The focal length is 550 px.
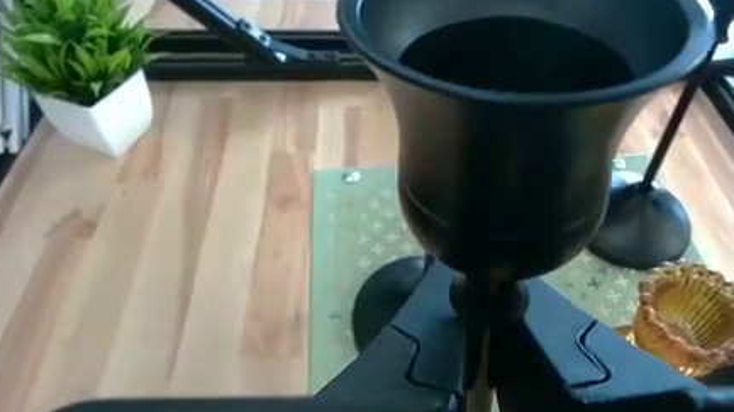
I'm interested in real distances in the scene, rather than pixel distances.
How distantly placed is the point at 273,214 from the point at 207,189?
0.229 feet

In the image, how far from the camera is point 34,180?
0.532 meters

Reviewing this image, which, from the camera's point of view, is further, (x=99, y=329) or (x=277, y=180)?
(x=277, y=180)

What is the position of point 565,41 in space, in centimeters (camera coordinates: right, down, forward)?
(3.0, -2.5, 8.1)

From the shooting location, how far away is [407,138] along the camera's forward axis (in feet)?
0.227

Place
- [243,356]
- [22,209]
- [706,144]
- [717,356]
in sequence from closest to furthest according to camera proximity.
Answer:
[717,356] → [243,356] → [22,209] → [706,144]

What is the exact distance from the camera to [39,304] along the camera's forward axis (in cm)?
44.4

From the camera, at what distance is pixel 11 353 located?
0.418 m

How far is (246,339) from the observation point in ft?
1.369

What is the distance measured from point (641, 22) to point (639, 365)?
0.045 meters

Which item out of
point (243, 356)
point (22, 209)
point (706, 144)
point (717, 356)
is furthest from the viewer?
point (706, 144)

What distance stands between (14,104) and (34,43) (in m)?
0.126

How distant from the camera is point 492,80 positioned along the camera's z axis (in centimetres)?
8.6

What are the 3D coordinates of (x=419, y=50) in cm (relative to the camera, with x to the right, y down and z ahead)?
(0.8, -2.3, 8.2)

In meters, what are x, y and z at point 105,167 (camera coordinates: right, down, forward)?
(-0.238, -0.037, 0.540)

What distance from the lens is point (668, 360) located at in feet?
0.546

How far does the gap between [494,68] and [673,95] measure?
62.5 cm

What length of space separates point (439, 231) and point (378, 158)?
0.471 meters

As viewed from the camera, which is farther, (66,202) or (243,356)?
(66,202)

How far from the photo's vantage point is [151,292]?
1.467ft

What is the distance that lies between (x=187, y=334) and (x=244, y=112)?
255mm

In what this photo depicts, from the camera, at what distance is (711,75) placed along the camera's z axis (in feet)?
1.966

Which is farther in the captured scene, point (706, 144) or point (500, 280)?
point (706, 144)
